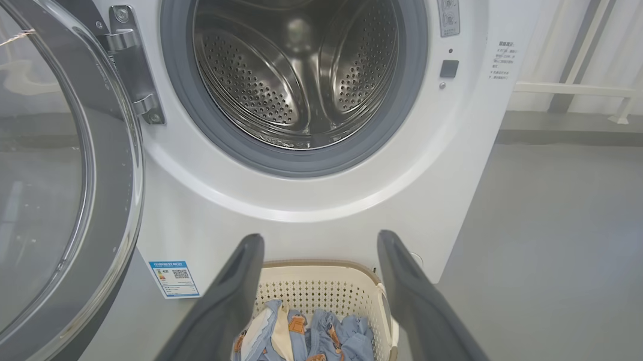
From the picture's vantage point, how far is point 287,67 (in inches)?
24.93

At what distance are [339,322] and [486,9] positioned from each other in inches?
20.42

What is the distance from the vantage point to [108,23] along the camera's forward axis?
326 mm

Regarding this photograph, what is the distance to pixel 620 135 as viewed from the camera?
1230 millimetres

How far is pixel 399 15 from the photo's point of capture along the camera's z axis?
358 millimetres

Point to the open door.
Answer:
(35, 188)

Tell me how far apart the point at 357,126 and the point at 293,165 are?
11.7cm

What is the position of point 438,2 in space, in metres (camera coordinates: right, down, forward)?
(0.139, -0.212, 0.347)

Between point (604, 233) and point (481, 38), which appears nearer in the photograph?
point (481, 38)

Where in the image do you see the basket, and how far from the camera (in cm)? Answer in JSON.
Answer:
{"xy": [316, 276], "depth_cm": 53.5}

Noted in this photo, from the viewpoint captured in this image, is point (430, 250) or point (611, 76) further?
point (611, 76)

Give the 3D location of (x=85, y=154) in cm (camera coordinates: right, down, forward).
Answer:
(-22.6, -2.5, 28.1)

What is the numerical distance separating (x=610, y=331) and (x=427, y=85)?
2.053ft

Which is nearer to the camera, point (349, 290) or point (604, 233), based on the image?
point (349, 290)

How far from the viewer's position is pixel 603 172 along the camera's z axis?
42.51 inches

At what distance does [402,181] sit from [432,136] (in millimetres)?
82

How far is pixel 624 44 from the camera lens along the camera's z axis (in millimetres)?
1147

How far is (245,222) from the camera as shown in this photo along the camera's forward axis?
0.485m

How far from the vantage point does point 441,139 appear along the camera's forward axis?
438 millimetres
